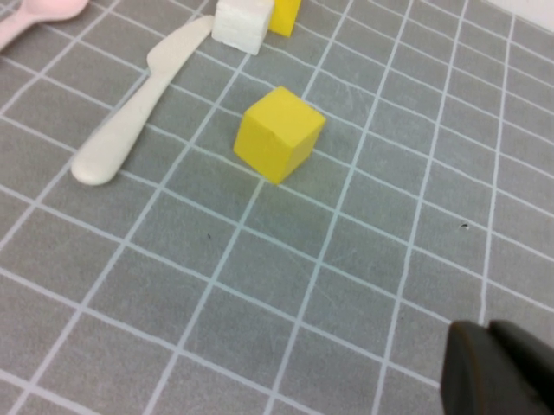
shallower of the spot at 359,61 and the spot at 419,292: the spot at 419,292
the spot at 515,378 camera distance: 3.5 in
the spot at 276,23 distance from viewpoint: 15.3 in
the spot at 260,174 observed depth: 12.4 in
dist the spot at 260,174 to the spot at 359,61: 5.8 in
